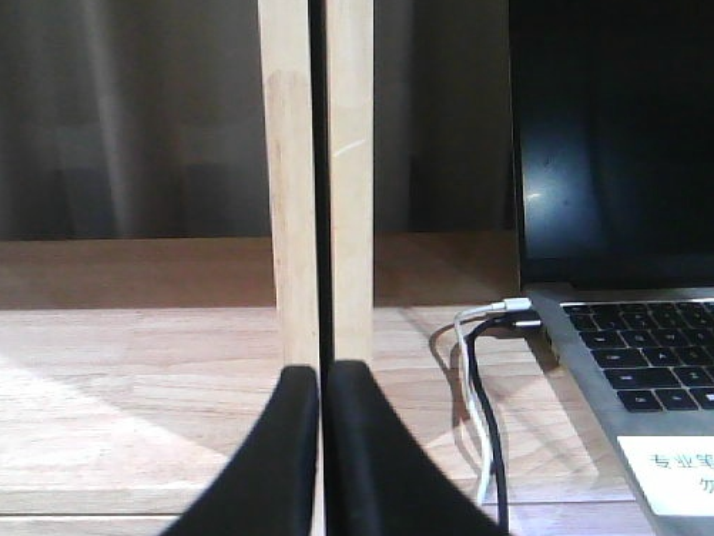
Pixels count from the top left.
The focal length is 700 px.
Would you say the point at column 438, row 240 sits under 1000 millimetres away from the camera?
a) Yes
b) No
a
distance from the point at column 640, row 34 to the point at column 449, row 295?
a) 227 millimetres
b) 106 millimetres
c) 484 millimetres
a
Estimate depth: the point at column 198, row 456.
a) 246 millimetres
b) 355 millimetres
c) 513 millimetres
b
